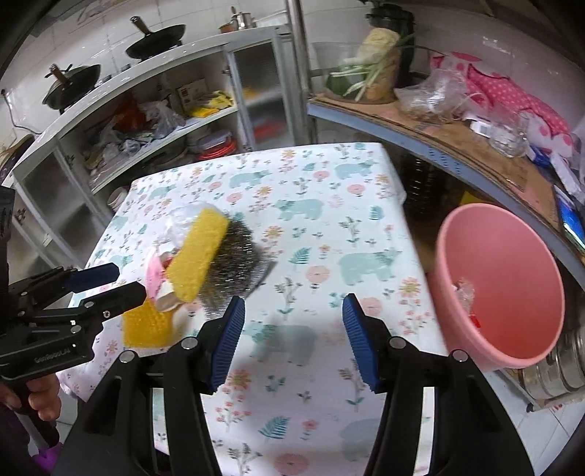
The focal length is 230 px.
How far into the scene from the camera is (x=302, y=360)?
168 mm

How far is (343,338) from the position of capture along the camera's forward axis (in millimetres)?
175

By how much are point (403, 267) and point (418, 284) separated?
0.03m

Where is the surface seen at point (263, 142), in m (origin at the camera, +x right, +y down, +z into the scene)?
(-0.138, -0.457, 0.967)

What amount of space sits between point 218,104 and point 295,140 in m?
0.51

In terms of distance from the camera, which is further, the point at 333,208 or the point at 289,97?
the point at 289,97

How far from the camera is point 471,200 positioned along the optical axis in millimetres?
477

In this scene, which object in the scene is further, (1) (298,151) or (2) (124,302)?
(1) (298,151)

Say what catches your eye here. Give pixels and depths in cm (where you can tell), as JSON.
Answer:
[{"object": "desk", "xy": [311, 234], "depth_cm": 25.8}, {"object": "pink bin", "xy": [501, 282]}]

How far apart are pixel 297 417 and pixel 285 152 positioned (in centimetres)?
36.9

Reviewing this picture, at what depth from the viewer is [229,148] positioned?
102.7cm

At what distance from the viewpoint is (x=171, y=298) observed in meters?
0.19

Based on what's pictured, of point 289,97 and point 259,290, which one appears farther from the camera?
point 289,97

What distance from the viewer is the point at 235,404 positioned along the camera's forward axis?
146mm

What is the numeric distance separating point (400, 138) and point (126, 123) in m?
1.17

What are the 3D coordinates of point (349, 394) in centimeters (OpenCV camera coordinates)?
(4.4, 11.9, 14.2)

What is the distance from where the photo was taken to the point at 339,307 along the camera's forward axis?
7.70 inches

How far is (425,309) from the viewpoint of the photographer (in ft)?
0.56
